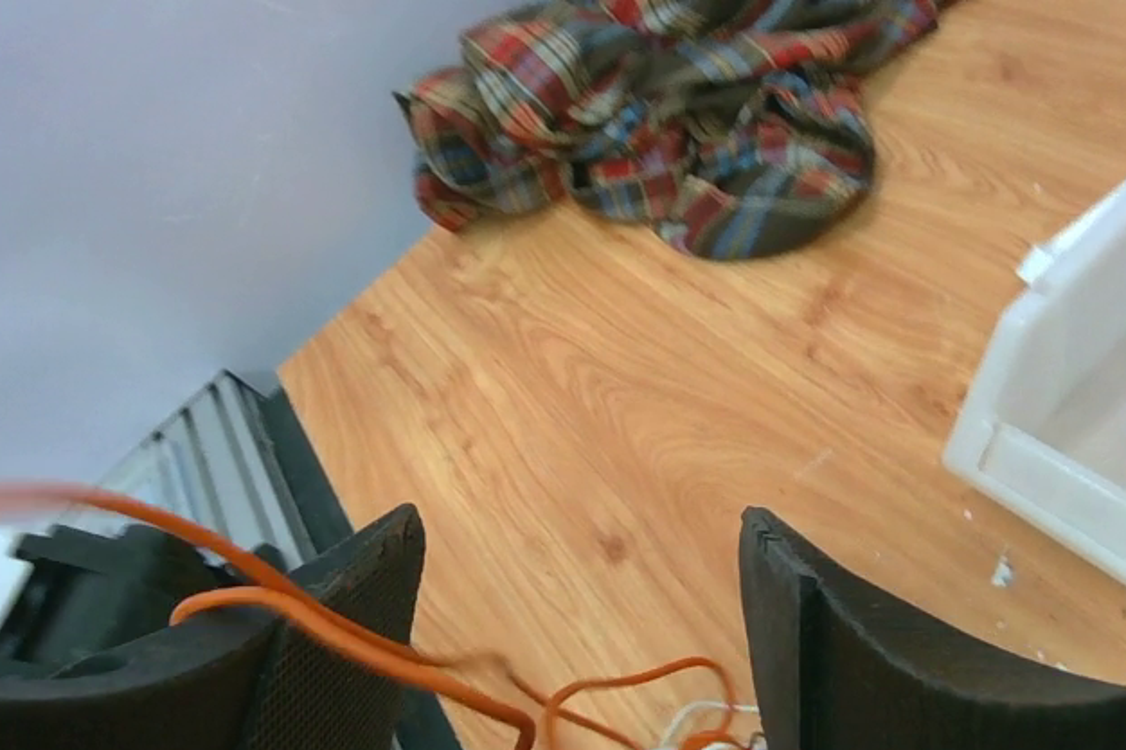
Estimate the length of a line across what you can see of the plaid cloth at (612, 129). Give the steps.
True span ~ 29.4 cm
Endpoints: (411, 129), (867, 129)
Span in pixels = 867 - 411 = 456 px
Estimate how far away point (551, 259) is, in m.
0.526
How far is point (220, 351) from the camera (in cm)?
62.6
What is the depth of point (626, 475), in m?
0.405
